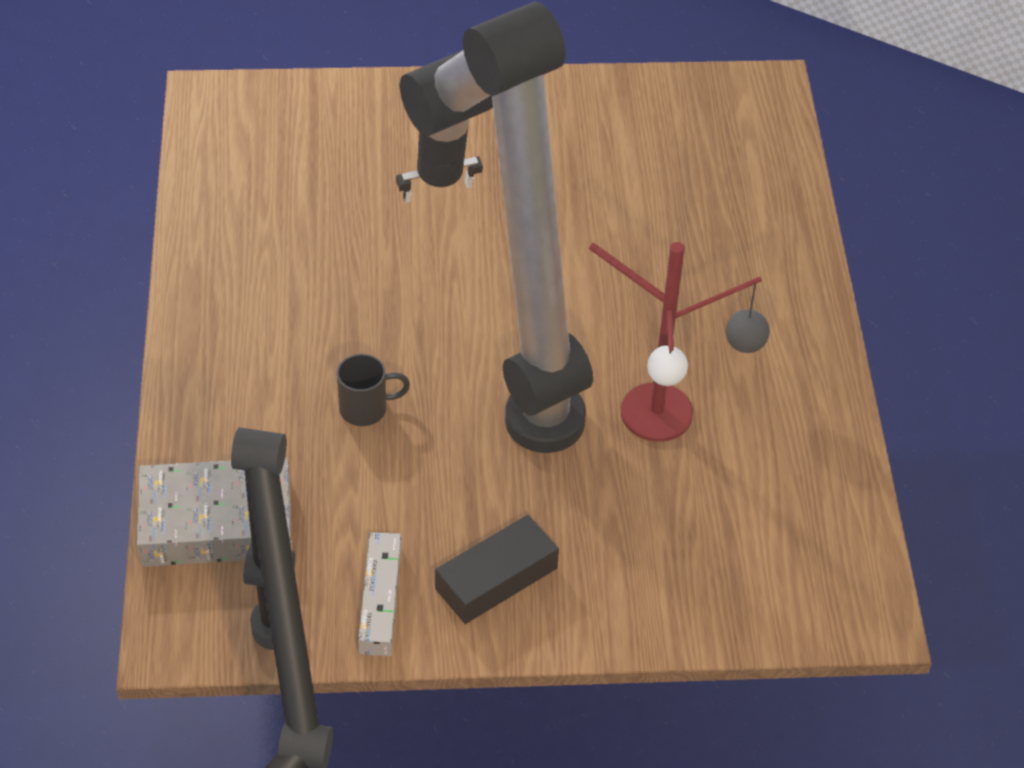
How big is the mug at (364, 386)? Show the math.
Physical span ≈ 9.9 cm
Opposite edges: (340, 363), (386, 408)
Apparent span = sqrt((386 - 340)^2 + (408 - 363)^2) = 64 px
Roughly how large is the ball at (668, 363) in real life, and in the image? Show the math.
Physical span ≈ 5.5 cm
Opposite edges: (653, 379), (681, 352)
Apparent span = sqrt((681 - 653)^2 + (379 - 352)^2) = 39 px
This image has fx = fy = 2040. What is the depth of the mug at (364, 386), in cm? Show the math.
Depth = focal length * physical span / apparent span = 2040 * 9.9 / 64 = 315.6 cm
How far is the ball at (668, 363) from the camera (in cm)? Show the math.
Depth = focal length * physical span / apparent span = 2040 * 5.5 / 39 = 287.7 cm
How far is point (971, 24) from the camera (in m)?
4.696
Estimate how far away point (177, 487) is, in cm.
296.7
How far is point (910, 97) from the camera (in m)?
4.737
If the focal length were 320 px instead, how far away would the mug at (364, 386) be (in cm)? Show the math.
Depth = focal length * physical span / apparent span = 320 * 9.9 / 64 = 49.5 cm
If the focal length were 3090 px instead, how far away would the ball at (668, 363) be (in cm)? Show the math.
Depth = focal length * physical span / apparent span = 3090 * 5.5 / 39 = 435.8 cm
